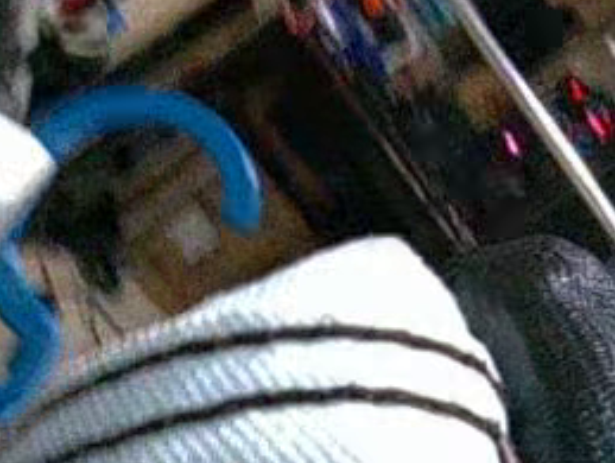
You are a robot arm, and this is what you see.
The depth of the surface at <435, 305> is 7 centimeters.
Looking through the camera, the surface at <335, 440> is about 6 centimeters away.
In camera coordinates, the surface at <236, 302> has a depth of 7 centimeters.
